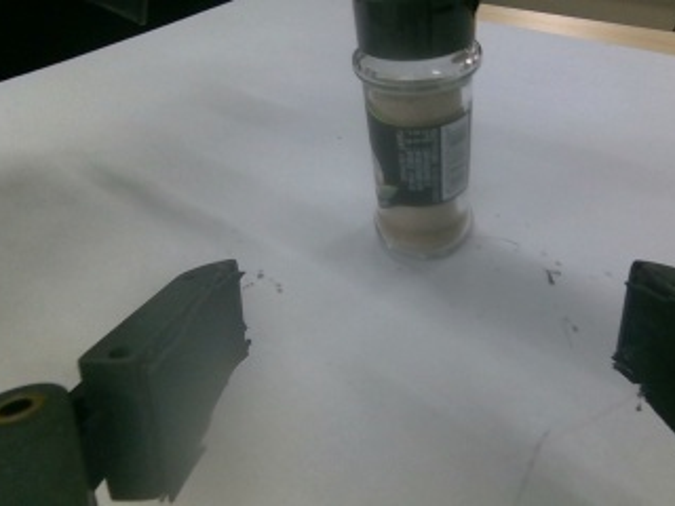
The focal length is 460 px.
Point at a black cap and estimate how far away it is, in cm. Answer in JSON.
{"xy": [408, 28], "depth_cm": 12.8}
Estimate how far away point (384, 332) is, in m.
0.166
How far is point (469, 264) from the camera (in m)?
0.187
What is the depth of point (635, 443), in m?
0.130
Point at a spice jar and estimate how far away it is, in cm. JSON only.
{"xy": [416, 57], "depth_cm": 13.3}
